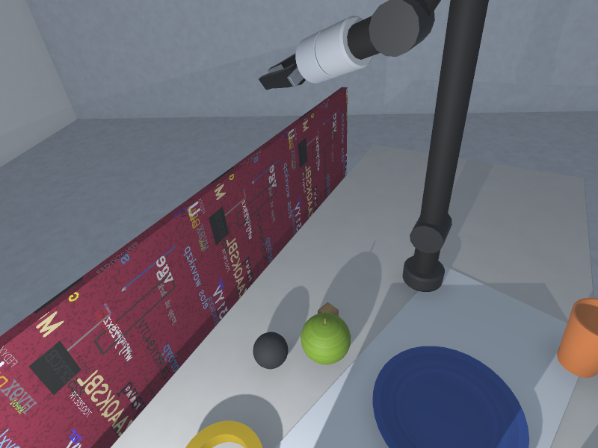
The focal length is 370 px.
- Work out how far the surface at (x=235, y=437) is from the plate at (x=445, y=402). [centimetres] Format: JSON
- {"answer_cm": 30.3}
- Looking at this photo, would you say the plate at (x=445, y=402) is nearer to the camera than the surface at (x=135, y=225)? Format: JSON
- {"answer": true}
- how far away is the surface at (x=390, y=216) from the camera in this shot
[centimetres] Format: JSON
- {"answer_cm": 92.7}
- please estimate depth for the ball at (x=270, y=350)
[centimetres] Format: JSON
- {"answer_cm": 57.9}
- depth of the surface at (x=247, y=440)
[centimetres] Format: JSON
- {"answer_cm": 49.9}
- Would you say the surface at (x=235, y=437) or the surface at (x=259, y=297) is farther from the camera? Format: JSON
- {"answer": "surface at (x=259, y=297)"}
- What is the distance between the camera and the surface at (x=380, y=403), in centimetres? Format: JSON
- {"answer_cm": 53.5}
